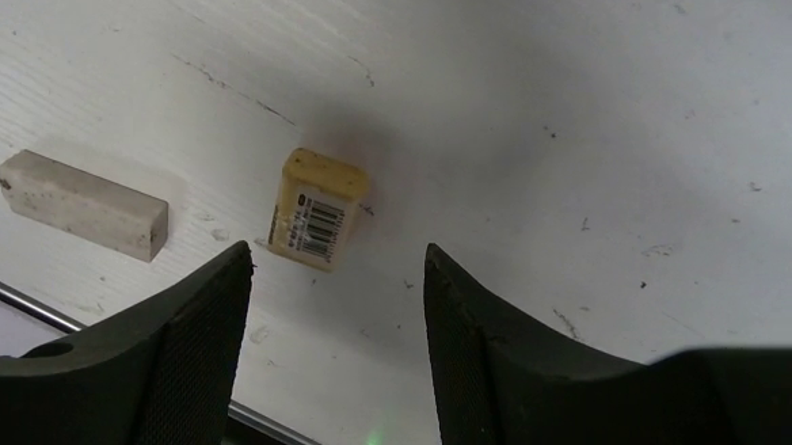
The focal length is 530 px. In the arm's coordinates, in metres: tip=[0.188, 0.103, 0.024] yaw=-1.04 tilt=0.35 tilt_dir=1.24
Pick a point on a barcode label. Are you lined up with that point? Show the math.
Barcode label: at (318, 224)
Spot straight below the gripper: (339, 244)
Offset right in the picture ≈ -0.007 m
Offset up in the picture ≈ 0.006 m
Picture right, in the arm's axes = (cos(yaw), sin(yaw)) = (cos(-1.04), sin(-1.04)) = (0.506, -0.862)
Picture up, in the arm's axes = (-sin(yaw), cos(yaw)) = (0.862, 0.506)
Move = offset right · picture right + offset up · picture up = -0.007 · (0.506, -0.862) + 0.006 · (0.862, 0.506) = (0.002, 0.009) m
New position = tip + move = (0.188, 0.103) + (0.002, 0.009) = (0.190, 0.112) m
Length of the move = √(0.002² + 0.009²) = 0.009 m
Lined up (within 0.02 m)? 0.009 < 0.02, so yes
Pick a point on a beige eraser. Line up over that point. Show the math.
Beige eraser: at (46, 190)
Spot straight below the gripper: (339, 244)
Offset right in the picture ≈ -0.099 m
Offset up in the picture ≈ 0.000 m
Picture right, in the arm's axes = (cos(yaw), sin(yaw)) = (cos(-1.04), sin(-1.04)) = (0.506, -0.862)
Picture up, in the arm's axes = (-sin(yaw), cos(yaw)) = (0.862, 0.506)
Move = offset right · picture right + offset up · picture up = -0.099 · (0.506, -0.862) + 0.000 · (0.862, 0.506) = (-0.050, 0.085) m
New position = tip + move = (0.188, 0.103) + (-0.050, 0.085) = (0.138, 0.188) m
Length of the move = √((-0.050)² + 0.085²) = 0.099 m
Already lined up (within 0.02 m)? 0.099 ≥ 0.02, so no
